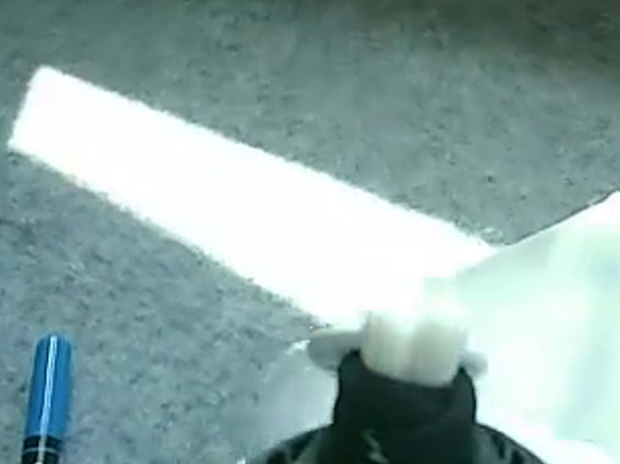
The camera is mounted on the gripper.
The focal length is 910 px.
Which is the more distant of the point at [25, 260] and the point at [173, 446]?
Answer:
The point at [25, 260]
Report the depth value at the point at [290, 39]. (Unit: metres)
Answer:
Around 0.456 m
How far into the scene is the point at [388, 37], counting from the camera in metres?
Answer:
Around 0.445 m
